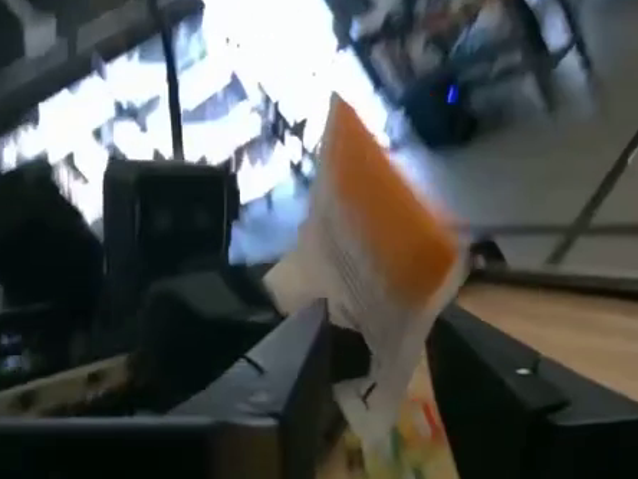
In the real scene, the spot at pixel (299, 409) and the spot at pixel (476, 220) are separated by 2.5 meters, point to point.
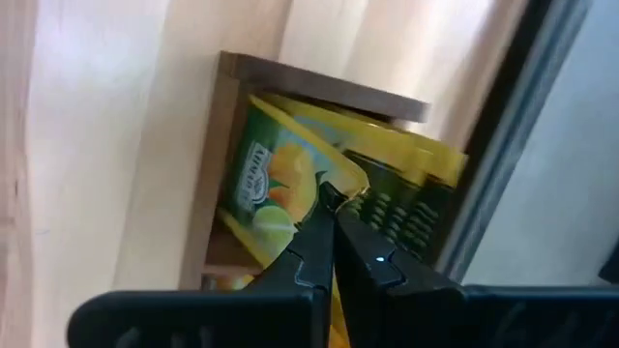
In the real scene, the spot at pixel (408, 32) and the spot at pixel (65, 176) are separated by 0.2 meters, point to point.
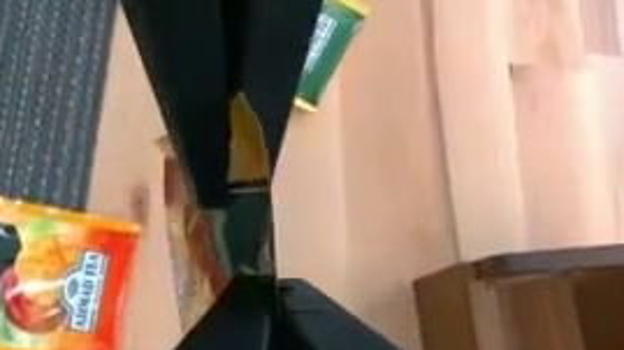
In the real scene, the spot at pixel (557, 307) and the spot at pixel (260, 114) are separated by 0.3 meters, point to point.
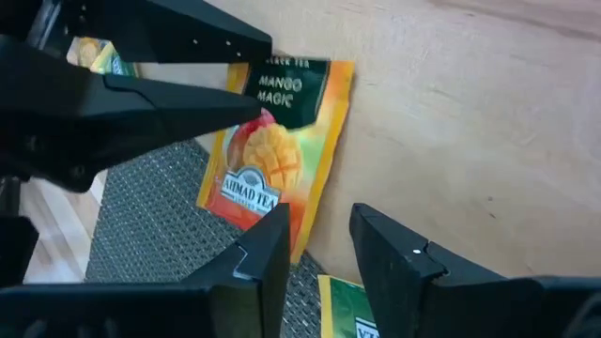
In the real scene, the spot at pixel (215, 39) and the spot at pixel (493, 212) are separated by 0.1 meters, point to point.
